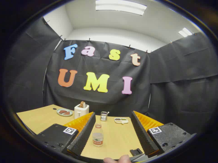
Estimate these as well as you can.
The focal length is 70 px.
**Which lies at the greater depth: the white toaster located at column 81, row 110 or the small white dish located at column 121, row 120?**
the small white dish

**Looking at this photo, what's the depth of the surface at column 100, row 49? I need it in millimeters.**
1240 millimeters

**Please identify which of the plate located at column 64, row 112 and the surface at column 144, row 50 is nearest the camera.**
the plate located at column 64, row 112

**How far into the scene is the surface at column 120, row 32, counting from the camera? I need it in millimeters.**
1656 millimeters

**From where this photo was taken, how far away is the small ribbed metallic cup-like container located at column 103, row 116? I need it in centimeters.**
72.4 centimeters

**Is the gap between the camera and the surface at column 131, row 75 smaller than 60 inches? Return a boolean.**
true

